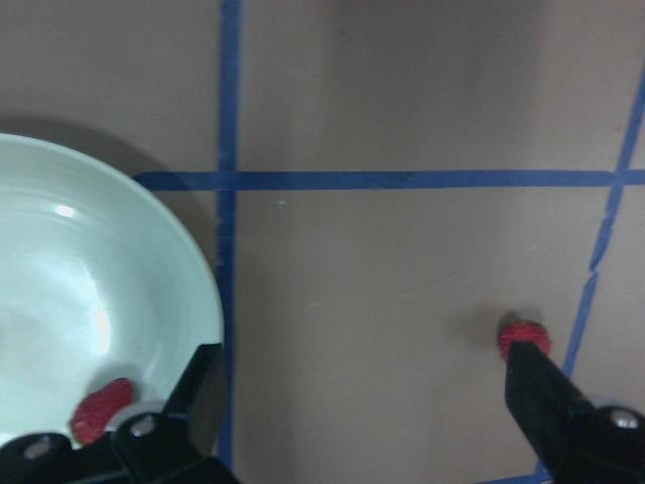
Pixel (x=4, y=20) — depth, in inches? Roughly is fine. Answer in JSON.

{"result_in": 8}

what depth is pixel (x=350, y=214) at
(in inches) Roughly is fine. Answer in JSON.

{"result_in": 10}

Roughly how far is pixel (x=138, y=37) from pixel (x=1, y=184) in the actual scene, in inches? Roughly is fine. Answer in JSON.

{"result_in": 4}

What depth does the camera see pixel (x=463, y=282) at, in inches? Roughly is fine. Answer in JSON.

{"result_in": 11}

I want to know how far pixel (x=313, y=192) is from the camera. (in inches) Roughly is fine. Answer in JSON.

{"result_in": 10}

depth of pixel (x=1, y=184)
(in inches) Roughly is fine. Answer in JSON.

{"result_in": 8}

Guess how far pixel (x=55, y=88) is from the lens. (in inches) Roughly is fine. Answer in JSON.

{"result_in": 8}

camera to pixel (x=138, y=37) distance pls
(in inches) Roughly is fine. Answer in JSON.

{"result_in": 8}

